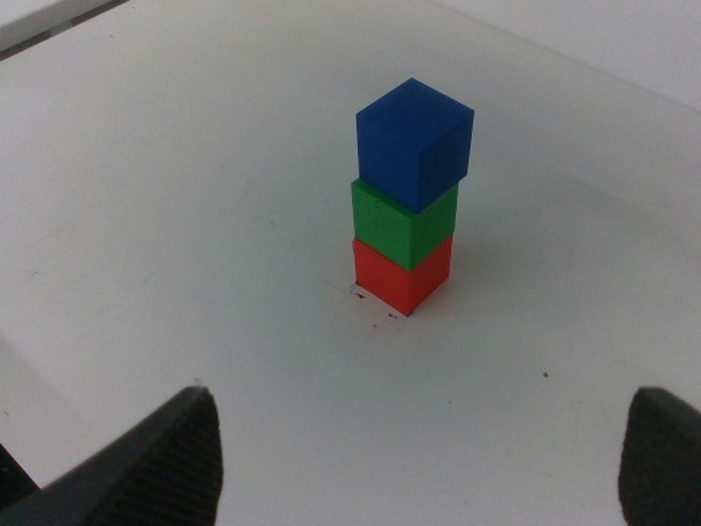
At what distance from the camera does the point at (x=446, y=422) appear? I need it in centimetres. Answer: 41.4 cm
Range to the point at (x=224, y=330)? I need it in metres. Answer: 0.462 m
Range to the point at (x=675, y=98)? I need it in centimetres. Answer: 60.6 cm
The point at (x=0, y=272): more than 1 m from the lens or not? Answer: No
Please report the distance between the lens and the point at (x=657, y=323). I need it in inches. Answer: 18.3 in
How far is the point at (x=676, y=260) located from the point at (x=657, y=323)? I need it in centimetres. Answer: 6.9 cm
